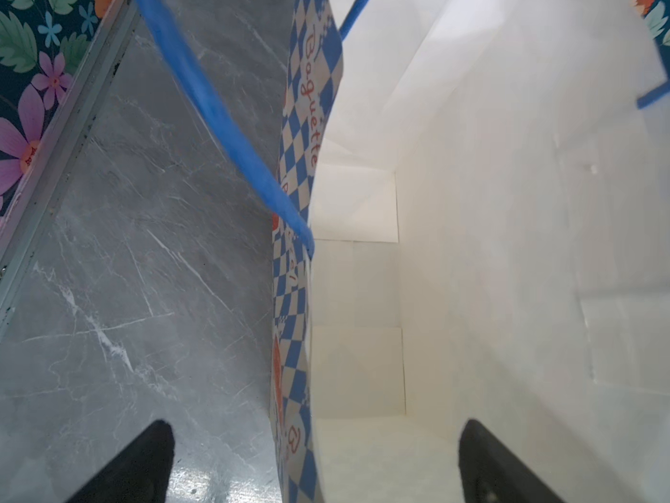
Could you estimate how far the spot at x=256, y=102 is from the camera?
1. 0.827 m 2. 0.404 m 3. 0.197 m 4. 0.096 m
2
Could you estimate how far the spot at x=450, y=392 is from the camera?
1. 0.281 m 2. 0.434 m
1
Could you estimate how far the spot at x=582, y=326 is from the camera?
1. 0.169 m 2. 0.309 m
1
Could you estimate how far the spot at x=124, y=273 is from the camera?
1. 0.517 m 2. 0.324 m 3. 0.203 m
2
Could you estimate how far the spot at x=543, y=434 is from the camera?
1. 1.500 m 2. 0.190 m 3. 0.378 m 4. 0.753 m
2
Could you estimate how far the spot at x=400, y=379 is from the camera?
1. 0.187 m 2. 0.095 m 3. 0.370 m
3
